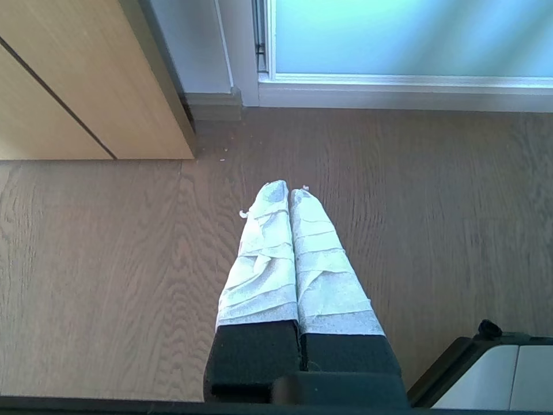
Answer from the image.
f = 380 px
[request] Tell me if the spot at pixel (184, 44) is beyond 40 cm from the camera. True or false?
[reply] true
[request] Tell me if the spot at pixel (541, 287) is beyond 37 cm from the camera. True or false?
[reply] true
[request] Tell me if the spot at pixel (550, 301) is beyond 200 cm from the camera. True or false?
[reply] false
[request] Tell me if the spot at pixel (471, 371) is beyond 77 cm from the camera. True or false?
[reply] false
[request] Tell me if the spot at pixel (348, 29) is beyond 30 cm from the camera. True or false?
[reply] true
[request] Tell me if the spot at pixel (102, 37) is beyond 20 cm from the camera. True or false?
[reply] true
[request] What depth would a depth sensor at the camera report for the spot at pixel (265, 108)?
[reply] Roughly 76.7 cm from the viewpoint.
